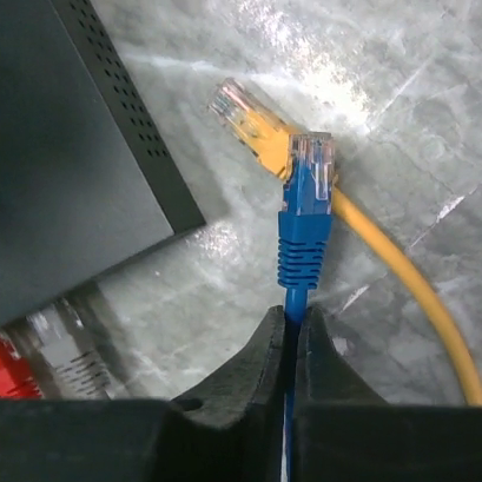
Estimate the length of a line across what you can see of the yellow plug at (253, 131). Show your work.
Real size ~ 1.2 cm
Edges: (244, 144), (270, 111)
Apparent size = sqrt((270 - 244)**2 + (144 - 111)**2) = 42 px
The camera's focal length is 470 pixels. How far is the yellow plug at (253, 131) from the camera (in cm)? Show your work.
Distance = focal length * real size / apparent size = 470 * 1.2 / 42 = 13.4 cm
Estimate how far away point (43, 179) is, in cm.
12.8
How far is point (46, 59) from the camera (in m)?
0.12
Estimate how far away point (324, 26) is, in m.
0.14
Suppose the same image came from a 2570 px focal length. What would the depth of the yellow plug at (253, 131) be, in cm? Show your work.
Distance = focal length * real size / apparent size = 2570 * 1.2 / 42 = 73.4 cm
